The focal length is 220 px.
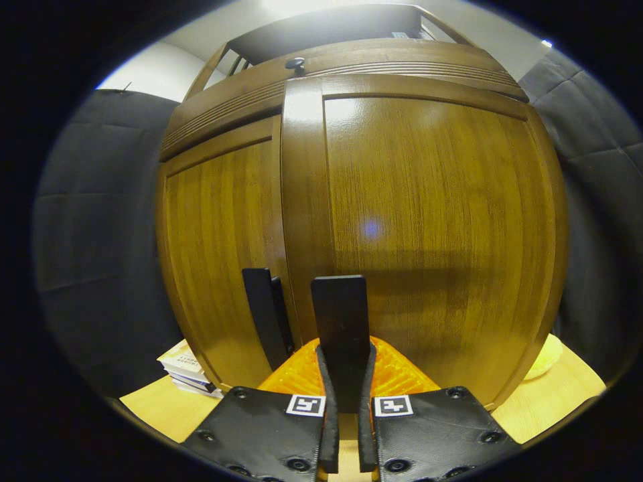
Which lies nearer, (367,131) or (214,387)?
(367,131)

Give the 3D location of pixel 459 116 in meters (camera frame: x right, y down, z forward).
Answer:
(0.122, -0.136, 0.137)

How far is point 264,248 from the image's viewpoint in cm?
21.4

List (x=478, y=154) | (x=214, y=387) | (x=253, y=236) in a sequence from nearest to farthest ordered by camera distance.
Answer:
(x=478, y=154), (x=253, y=236), (x=214, y=387)

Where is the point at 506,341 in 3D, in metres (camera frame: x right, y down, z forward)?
(0.187, 0.120, 0.137)

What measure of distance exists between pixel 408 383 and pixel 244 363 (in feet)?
0.90

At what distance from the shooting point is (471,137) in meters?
0.14

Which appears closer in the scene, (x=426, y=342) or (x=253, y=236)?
(x=426, y=342)

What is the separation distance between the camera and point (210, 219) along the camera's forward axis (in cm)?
23.8

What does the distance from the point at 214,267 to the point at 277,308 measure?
0.12m

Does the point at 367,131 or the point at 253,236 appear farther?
the point at 253,236

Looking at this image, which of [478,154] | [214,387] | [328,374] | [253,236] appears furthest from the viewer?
[214,387]

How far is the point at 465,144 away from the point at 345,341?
0.20 meters

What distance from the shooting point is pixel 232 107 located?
219 millimetres

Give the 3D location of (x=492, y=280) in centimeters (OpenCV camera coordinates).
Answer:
(15.2, 4.0, 14.5)

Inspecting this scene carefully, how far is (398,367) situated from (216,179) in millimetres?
272

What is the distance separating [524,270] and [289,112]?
280mm

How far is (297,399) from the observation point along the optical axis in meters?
0.06

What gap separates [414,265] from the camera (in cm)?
16.1

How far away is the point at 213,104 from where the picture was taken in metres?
0.23

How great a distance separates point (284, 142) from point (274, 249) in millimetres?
114

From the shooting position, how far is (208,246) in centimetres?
24.2

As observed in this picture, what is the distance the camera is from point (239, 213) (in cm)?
22.2
